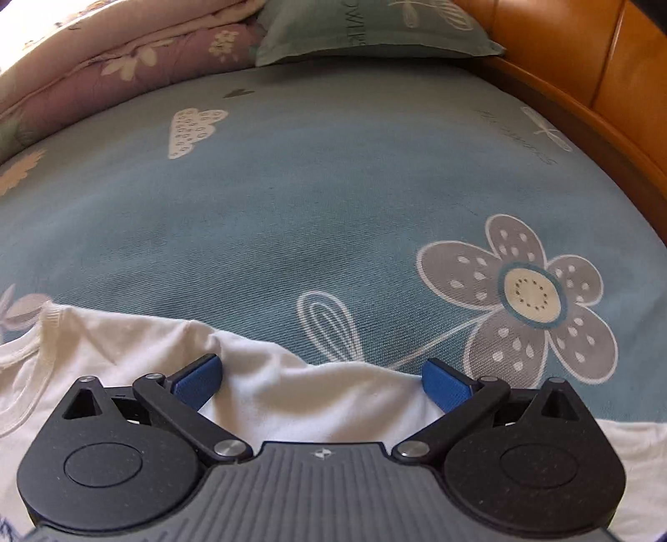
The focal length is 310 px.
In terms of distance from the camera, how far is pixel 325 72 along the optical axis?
390mm

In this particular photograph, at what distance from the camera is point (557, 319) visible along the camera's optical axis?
6.27 inches

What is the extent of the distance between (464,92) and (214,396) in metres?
0.50

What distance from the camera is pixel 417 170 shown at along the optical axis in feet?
0.79

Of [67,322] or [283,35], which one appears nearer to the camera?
[67,322]

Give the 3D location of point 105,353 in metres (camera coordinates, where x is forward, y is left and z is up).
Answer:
(0.140, 0.122, -0.037)

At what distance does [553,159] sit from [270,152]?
0.33 metres

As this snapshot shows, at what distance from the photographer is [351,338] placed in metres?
0.16

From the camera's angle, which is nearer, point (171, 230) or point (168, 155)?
point (171, 230)

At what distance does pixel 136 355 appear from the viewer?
0.14 meters

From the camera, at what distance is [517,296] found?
171mm

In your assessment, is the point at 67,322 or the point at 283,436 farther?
the point at 67,322

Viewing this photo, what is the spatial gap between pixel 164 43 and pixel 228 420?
62.6cm

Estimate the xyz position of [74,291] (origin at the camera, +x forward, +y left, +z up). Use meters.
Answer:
(0.169, 0.176, -0.003)

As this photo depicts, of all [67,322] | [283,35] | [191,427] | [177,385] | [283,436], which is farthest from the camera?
[283,35]

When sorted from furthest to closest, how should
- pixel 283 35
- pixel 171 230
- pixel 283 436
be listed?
pixel 283 35 > pixel 171 230 > pixel 283 436

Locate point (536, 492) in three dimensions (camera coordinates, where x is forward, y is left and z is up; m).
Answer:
(0.038, -0.039, -0.038)

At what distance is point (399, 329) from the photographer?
16.0 cm

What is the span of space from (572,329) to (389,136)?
0.23 meters

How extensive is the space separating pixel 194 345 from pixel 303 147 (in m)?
0.20

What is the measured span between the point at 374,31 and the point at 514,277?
429 mm

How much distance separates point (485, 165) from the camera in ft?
0.83

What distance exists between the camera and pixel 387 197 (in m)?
0.22
